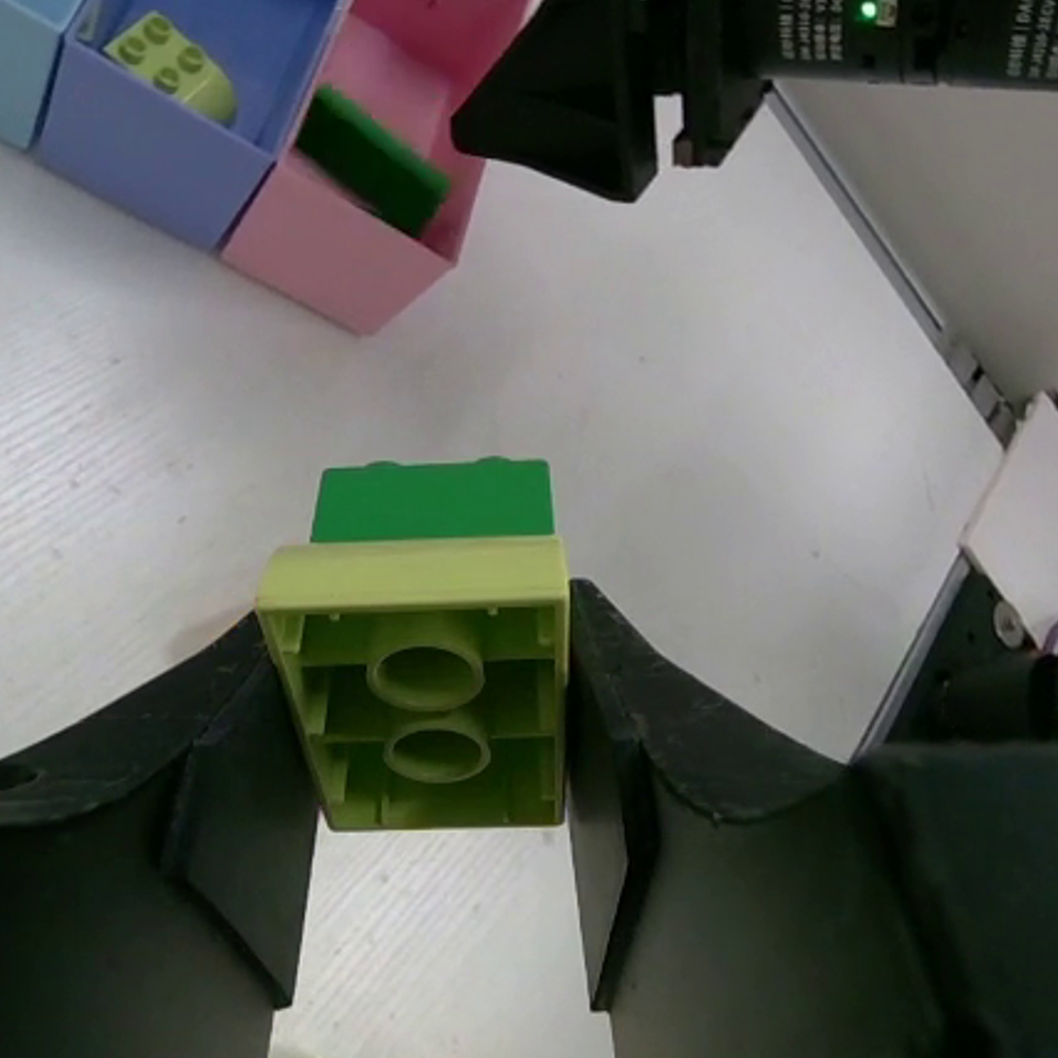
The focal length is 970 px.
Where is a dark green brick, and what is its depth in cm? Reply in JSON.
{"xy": [489, 499], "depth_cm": 12.9}
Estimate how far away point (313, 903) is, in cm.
34.0
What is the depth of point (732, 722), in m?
0.09
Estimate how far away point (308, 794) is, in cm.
12.3
